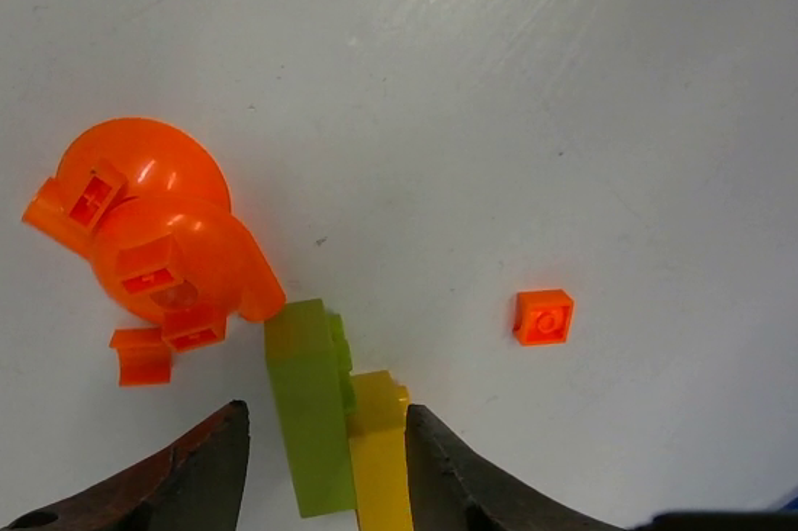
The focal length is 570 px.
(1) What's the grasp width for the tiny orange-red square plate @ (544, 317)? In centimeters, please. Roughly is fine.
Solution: 2
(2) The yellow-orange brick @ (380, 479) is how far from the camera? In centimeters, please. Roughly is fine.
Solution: 18
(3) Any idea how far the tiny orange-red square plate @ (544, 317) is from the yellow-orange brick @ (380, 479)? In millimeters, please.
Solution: 75
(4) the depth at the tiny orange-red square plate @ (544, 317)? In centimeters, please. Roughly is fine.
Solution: 19
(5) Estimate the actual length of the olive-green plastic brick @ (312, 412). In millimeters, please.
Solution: 70
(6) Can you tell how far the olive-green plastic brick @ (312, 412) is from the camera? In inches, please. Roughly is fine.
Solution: 6
